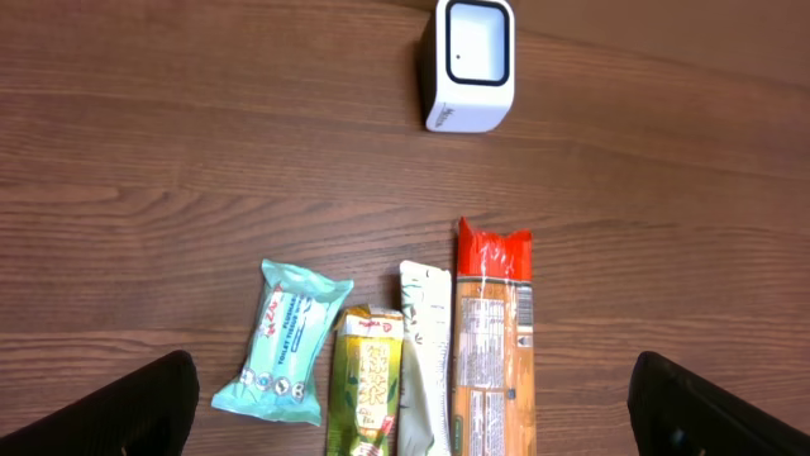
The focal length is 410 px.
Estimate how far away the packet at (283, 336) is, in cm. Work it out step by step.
Actual size ≈ 12.7 cm
Opposite edges: (264, 418), (300, 268)
Size in pixels = √((300 − 264)² + (418 − 268)²) = 154 px
Depth = focal length × actual size ÷ size in pixels = 410 × 12.7 ÷ 154 = 33.8 cm
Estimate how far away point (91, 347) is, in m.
0.327
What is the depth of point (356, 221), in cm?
41.5
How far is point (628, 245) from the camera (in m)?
0.506
